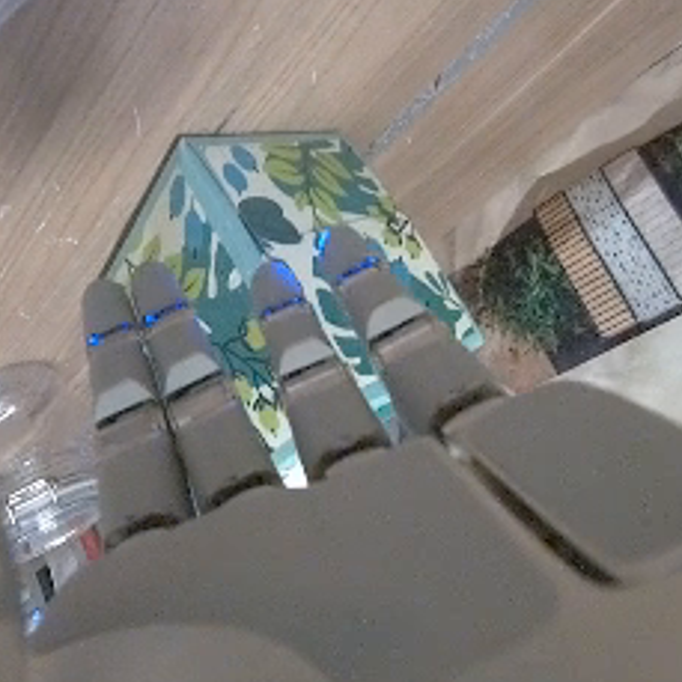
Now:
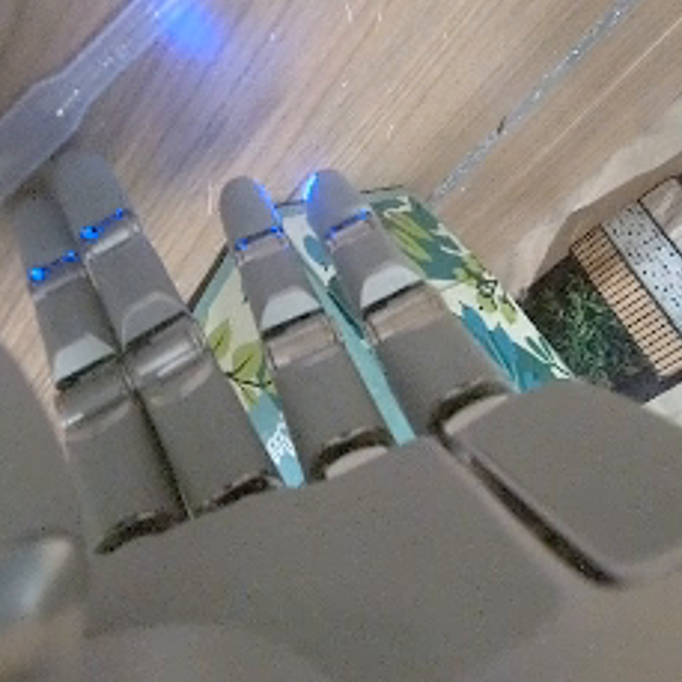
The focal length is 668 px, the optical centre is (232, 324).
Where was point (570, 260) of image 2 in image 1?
[533, 222]
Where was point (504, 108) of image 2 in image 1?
[438, 64]
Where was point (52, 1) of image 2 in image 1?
out of view
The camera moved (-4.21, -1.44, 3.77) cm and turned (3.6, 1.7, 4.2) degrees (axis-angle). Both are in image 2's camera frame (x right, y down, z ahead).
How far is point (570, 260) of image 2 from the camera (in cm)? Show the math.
In image 1: (533, 222)
Lens distortion: small, but non-square pixels can throw off triangulation
Depth by eye ≈ 55.3 cm
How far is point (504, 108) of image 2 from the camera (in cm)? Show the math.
In image 1: (438, 64)
Lens distortion: small, but non-square pixels can throw off triangulation
Depth by eye ≈ 31.8 cm
